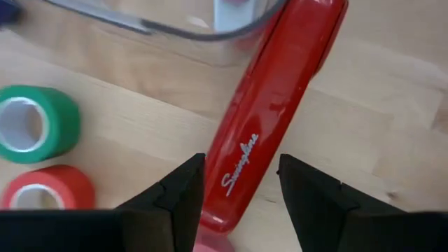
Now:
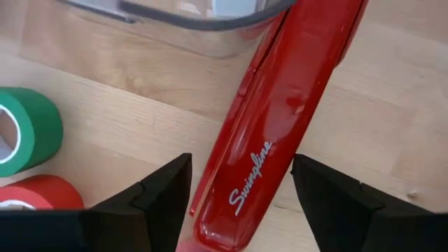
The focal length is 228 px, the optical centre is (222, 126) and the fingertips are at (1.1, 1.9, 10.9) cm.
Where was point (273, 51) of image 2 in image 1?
[262, 60]
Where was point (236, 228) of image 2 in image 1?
[226, 208]
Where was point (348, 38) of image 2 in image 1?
[325, 49]
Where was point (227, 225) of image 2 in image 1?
[219, 204]
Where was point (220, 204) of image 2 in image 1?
[214, 186]
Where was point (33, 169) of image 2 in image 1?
[55, 159]
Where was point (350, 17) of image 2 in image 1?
[326, 31]
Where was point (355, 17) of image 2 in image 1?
[331, 30]
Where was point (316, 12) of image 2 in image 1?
[297, 26]
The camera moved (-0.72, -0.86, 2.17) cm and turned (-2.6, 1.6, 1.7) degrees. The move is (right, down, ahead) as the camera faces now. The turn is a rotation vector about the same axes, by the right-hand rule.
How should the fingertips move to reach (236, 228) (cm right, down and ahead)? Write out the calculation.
Match in image 1: (226, 208)
Lens distortion: small
With the camera's turn undone = (226, 208) rotated by (2.6, -1.6, -1.7) degrees = (222, 196)
Disparity in y = 196 - 228 = -32 px
Pixels from centre = 196 - 126 = 70 px
Depth = (focal length * move down - pixels from centre * move ahead) / disparity = (228 * (-0.86) - 70 * 2.17) / (-32) = (-196.08 - 151.9) / (-32) = -347.98 / (-32) = 10.9 cm
Right of the camera = (x - centre x) * depth / focal length = (236 - 222) * 10.9 / 228 = 0.7 cm
Down from the camera = (y - centre y) * depth / focal length = (228 - 126) * 10.9 / 228 = 4.9 cm
From the fingertips = (right, down, depth) - fingertips = (0.7, 4.9, 10.9) - (1.1, 1.9, 10.9) = (-0.4, 3.0, 0.0) cm
Is that point where the fingertips would close? no
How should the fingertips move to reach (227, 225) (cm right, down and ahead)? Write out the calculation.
Match in image 1: (219, 204)
Lens distortion: small
With the camera's turn undone = (219, 204) rotated by (2.6, -1.6, -1.7) degrees = (215, 193)
Disparity in y = 193 - 225 = -32 px
Pixels from centre = 193 - 126 = 67 px
Depth = (focal length * move down - pixels from centre * move ahead) / disparity = (228 * (-0.86) - 67 * 2.17) / (-32) = (-196.08 - 145.39) / (-32) = -341.47 / (-32) = 10.7 cm
Right of the camera = (x - centre x) * depth / focal length = (227 - 222) * 10.7 / 228 = 0.2 cm
Down from the camera = (y - centre y) * depth / focal length = (225 - 126) * 10.7 / 228 = 4.6 cm
From the fingertips = (right, down, depth) - fingertips = (0.2, 4.6, 10.7) - (1.1, 1.9, 10.9) = (-0.9, 2.7, -0.2) cm
Is that point where the fingertips would close? no
